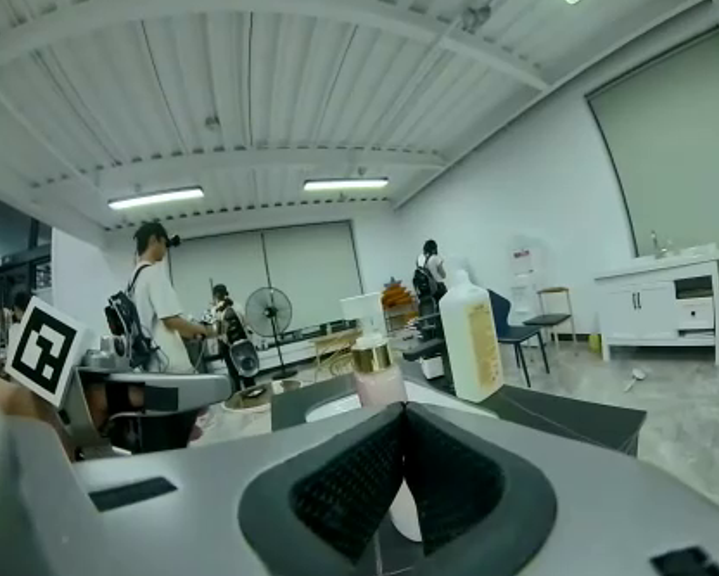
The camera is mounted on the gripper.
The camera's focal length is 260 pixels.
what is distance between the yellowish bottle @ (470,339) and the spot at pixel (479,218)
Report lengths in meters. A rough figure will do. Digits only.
3.5

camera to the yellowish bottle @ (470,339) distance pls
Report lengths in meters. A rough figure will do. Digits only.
0.5

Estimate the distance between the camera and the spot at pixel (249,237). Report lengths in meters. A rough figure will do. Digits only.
4.7

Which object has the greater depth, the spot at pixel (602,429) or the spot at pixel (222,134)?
spot at pixel (222,134)

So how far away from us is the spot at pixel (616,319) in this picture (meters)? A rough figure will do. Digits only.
1.5

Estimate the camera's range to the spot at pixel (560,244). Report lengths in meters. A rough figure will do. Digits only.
2.4

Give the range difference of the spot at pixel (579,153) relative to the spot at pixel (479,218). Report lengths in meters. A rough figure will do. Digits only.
-1.5

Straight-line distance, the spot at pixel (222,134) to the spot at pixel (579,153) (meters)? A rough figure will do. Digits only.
3.8

